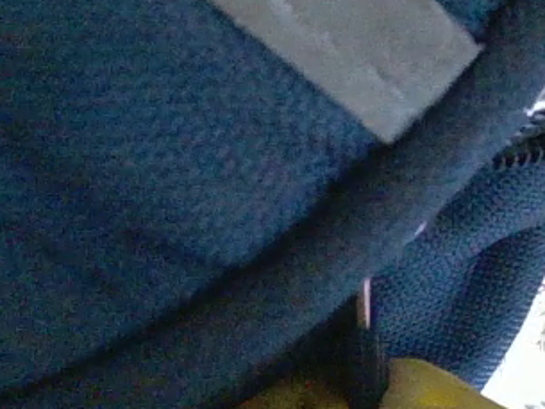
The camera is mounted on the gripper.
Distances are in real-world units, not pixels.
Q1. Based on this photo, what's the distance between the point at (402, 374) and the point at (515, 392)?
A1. 7.1 in

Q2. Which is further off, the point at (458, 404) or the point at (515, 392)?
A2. the point at (515, 392)

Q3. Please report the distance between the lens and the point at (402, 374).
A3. 3.4 in

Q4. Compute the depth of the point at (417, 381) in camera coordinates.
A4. 3.4 in

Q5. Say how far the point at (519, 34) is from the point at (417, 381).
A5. 1.9 in

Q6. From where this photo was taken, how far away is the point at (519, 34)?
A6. 2.0 in

